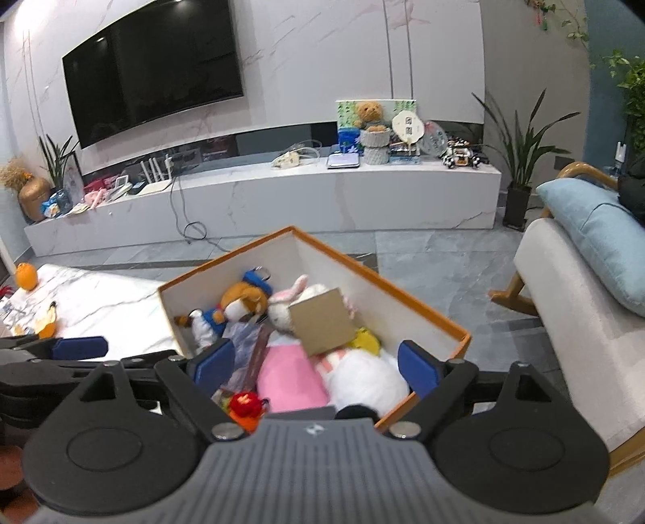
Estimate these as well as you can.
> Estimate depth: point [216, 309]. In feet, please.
1.3 ft
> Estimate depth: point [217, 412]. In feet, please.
0.2 ft
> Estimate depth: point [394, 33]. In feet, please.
3.5 ft
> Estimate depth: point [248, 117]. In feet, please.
4.6 ft
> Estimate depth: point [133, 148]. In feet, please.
5.0 ft
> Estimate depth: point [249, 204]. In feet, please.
4.6 ft
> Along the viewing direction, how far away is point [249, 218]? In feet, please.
4.8 ft
